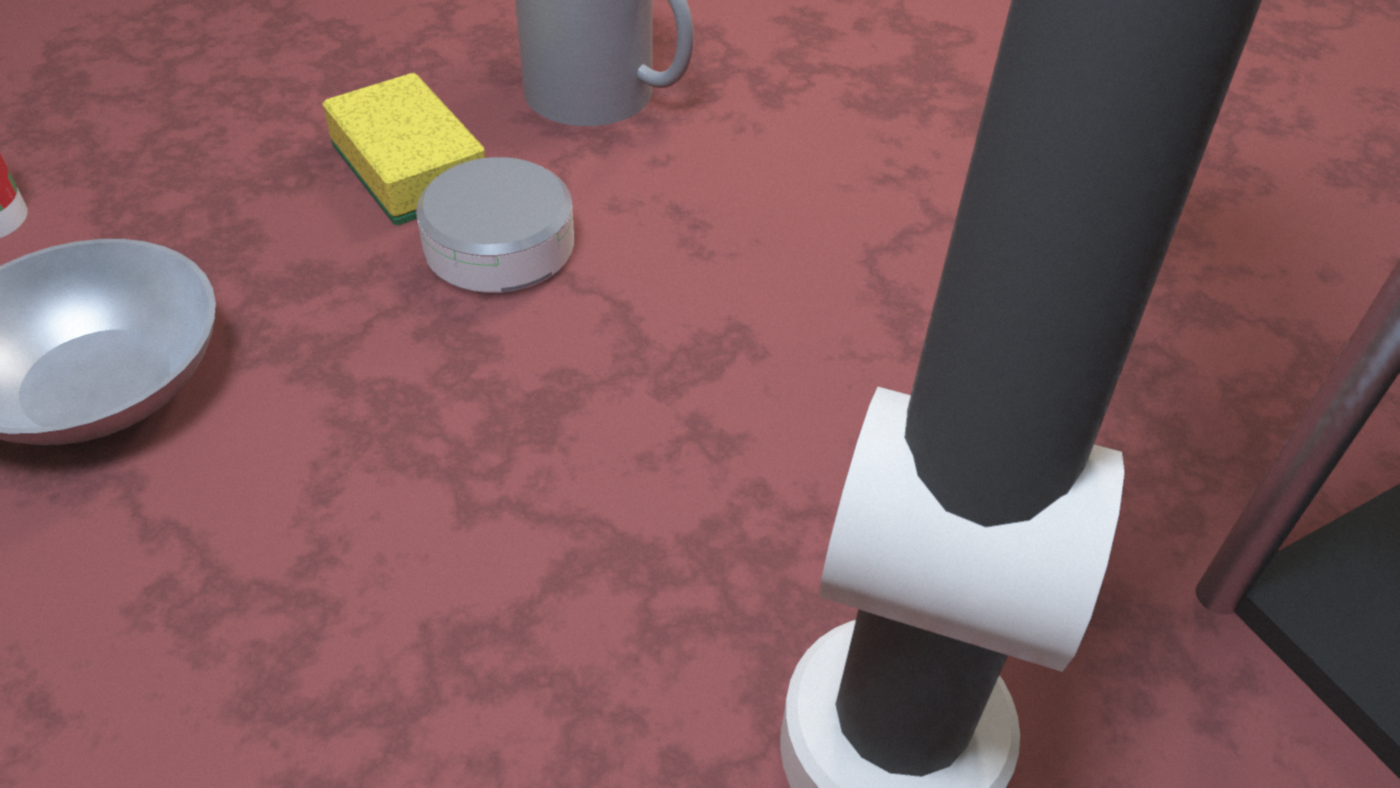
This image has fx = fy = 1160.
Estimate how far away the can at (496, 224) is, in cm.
62.2
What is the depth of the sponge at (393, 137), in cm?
71.5
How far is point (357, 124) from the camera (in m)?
0.687
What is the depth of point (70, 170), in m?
0.702
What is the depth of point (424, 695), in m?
0.476
